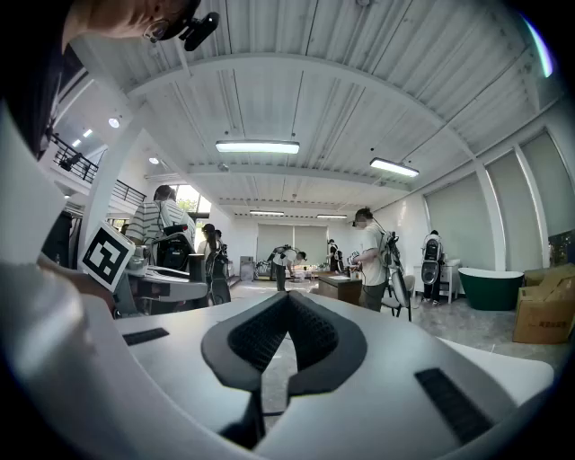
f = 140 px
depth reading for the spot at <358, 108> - 132 cm.
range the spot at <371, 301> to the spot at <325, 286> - 98 cm.
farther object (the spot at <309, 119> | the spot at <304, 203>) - The spot at <304, 203>.
